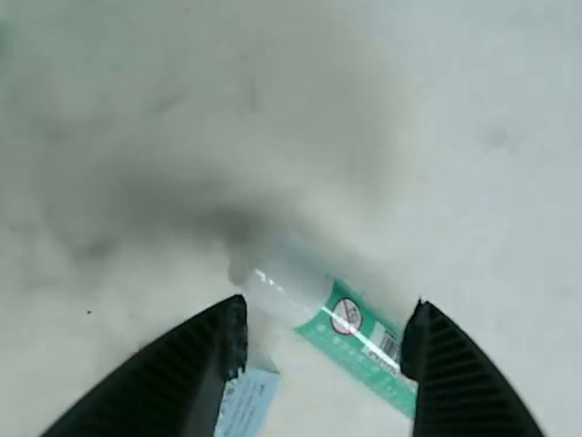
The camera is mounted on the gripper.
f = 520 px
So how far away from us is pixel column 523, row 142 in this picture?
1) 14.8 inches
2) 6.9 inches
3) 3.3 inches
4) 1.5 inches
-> 2
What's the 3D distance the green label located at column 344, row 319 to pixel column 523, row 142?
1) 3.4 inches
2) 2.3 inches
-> 1
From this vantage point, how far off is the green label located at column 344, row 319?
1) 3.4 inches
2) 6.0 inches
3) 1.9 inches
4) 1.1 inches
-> 2
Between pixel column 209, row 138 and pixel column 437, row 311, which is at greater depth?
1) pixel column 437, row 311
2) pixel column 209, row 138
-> 2
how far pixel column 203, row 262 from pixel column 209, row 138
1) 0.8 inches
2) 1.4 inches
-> 2
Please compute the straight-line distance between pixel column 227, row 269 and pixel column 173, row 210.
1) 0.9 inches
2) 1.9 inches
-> 1
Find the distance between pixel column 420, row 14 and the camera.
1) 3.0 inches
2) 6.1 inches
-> 2
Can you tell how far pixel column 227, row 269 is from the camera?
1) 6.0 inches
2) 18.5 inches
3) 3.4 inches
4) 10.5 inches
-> 1
